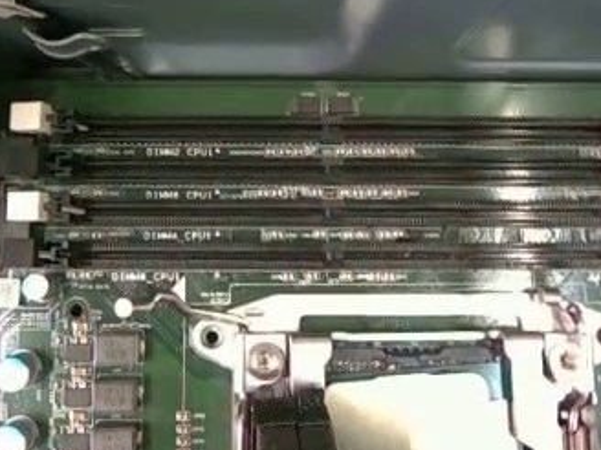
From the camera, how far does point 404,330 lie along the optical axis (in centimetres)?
17.6

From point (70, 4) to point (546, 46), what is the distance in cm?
10.4

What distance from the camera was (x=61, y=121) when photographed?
0.161m

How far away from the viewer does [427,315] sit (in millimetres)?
178

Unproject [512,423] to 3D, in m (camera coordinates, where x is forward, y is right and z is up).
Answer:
(0.172, 0.047, -0.044)

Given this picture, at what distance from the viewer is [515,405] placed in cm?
17.2

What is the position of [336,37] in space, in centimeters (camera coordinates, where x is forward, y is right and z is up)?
(15.9, 0.8, 4.2)

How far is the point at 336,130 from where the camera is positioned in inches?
7.03

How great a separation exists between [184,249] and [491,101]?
0.276 feet

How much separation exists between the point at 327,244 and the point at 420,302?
0.085 ft

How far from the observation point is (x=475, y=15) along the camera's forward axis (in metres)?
0.144

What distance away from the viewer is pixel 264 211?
176mm

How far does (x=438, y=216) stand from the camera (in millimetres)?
179

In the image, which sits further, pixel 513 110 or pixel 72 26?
pixel 513 110

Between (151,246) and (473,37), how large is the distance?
0.088 metres

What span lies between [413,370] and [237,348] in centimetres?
4.0

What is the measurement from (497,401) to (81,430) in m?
0.095

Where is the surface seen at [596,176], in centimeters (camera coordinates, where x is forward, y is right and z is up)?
(18.2, 7.2, 1.2)

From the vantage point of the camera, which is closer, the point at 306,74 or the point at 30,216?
the point at 30,216

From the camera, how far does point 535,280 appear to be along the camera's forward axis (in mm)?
181

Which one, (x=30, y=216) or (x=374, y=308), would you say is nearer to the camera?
(x=30, y=216)
